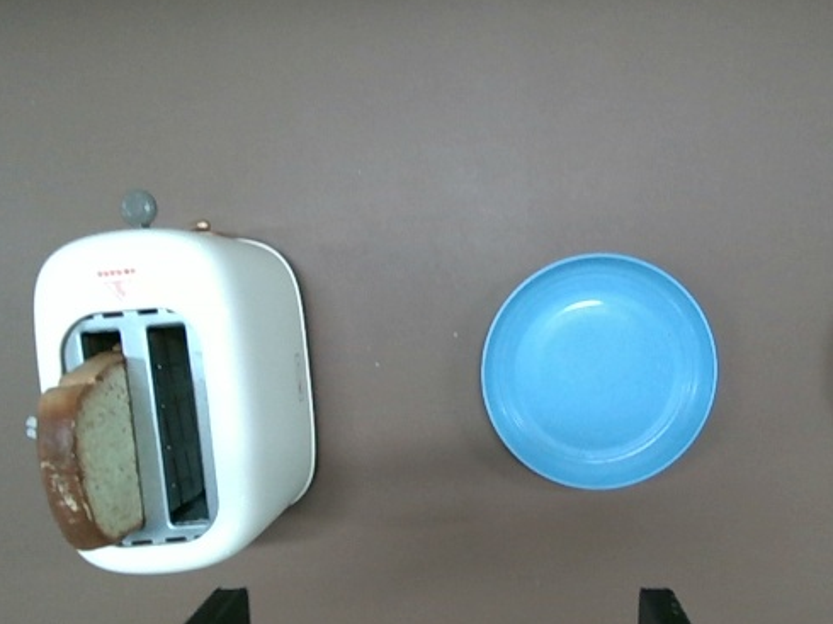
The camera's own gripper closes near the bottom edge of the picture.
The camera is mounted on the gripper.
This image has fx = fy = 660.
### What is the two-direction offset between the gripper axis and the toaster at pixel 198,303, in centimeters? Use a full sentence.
To line the gripper up with the toaster at pixel 198,303 in its own frame, it should move 17.0 centimeters to the left and 7.1 centimeters up.

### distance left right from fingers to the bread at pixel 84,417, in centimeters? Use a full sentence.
In the left-right direction, the bread at pixel 84,417 is displaced from the claw by 21.1 centimeters to the left.

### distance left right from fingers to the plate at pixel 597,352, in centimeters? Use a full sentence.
In the left-right direction, the plate at pixel 597,352 is displaced from the claw by 10.4 centimeters to the right.

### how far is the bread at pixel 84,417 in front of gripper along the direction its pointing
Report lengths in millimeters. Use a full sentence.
Along where the gripper points, the separation between its tips and the bread at pixel 84,417 is 195 millimeters.

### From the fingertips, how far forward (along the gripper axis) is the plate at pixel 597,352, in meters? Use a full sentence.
Only counting the approach direction, the plate at pixel 597,352 is forward of the fingertip plane by 0.408 meters.

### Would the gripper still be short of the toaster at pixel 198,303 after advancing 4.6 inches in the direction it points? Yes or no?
yes

